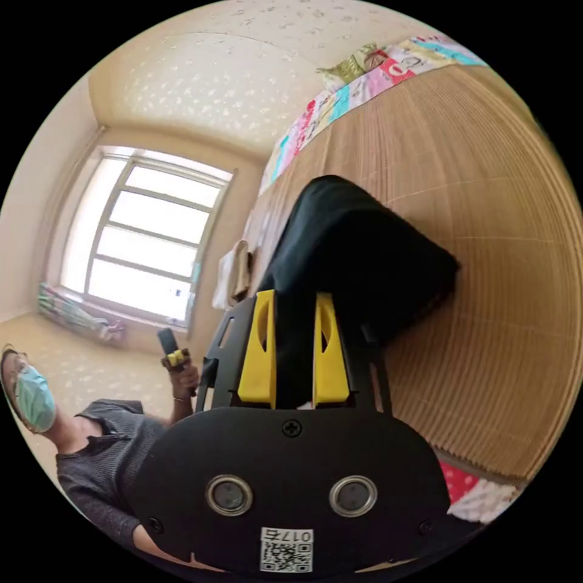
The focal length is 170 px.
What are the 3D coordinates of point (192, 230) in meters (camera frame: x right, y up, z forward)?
(-1.149, 0.793, 1.674)

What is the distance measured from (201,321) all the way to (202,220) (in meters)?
1.17

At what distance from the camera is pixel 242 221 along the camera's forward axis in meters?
1.73

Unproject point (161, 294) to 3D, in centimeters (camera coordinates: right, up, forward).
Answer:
(-148.2, 6.2, 160.0)

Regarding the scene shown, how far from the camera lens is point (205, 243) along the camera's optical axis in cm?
169.4

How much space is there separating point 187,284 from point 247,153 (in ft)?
5.57

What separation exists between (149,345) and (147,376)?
50.0 centimetres

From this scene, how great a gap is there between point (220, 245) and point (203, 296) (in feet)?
1.94

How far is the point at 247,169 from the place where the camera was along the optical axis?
1.62 meters

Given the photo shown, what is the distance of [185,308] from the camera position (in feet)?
5.66

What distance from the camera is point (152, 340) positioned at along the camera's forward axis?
4.842 feet

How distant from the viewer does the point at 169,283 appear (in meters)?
1.63

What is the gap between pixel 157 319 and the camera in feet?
5.12

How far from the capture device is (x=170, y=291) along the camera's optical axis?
163.9 cm

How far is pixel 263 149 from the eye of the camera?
4.813 ft

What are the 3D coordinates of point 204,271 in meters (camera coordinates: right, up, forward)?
(-0.952, 0.302, 1.694)
